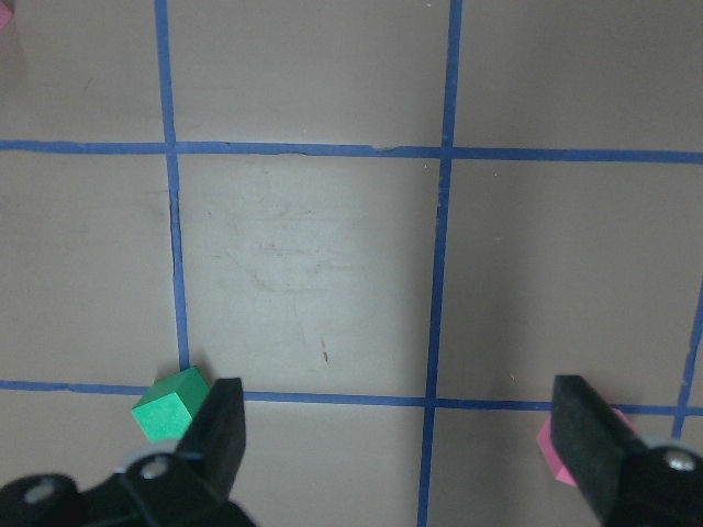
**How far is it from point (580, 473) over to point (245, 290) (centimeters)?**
~39.0 centimeters

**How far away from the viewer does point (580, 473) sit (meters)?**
~0.125 meters

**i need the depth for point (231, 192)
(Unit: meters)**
~0.456 meters

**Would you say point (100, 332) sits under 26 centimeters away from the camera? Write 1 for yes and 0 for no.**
0

